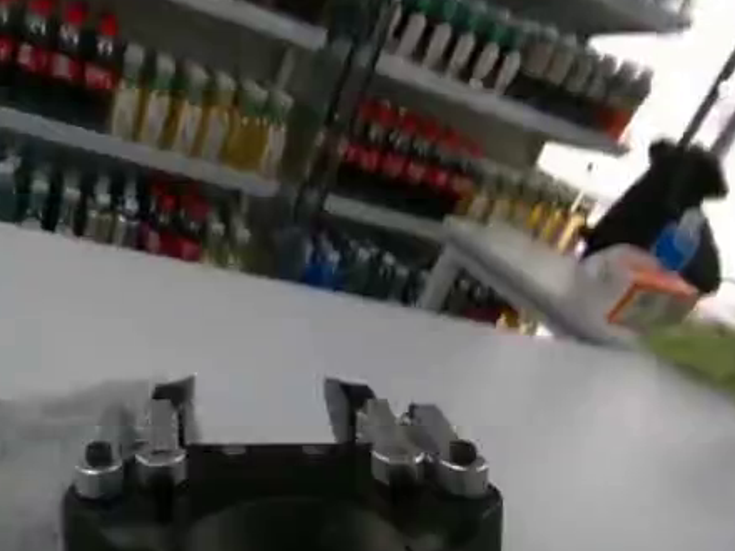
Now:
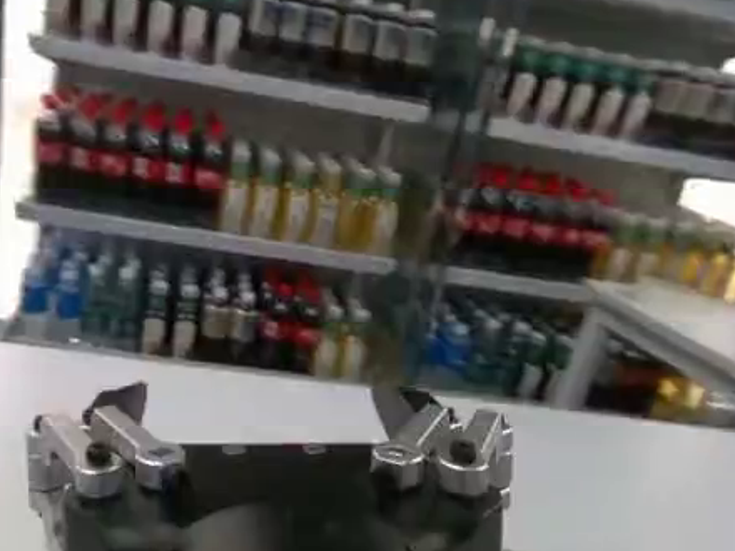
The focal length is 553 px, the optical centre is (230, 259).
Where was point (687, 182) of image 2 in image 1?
[546, 143]
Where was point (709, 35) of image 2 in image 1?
[578, 9]
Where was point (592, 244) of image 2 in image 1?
[457, 188]
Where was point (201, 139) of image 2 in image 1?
[94, 34]
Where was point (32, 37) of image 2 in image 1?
out of view
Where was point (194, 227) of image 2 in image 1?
[81, 128]
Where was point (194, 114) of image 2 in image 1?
[88, 7]
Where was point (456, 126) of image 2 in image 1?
[348, 58]
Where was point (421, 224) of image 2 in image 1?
[306, 151]
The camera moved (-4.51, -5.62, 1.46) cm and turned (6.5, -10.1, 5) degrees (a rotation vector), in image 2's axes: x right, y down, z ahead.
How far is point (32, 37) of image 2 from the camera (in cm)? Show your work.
In image 1: out of view, so can't triangulate
Depth by eye ≈ 115.8 cm
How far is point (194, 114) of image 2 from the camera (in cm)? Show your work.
In image 1: (88, 7)
Lens distortion: small
Corrected for the turn = (88, 7) rotated by (-6.5, 10.1, -5) degrees = (175, 94)
Parallax in y = 94 − 114 = -20 px
Pixels from centre = 94 − 259 = -165 px
Depth = (focal length × move down − pixels from centre × move ahead) / parallax = (553 × (-5.62) − (-165) × 1.46) / (-20) = (-3107.86 − (-240.9)) / (-20) = -2866.96 / (-20) = 143.3 cm
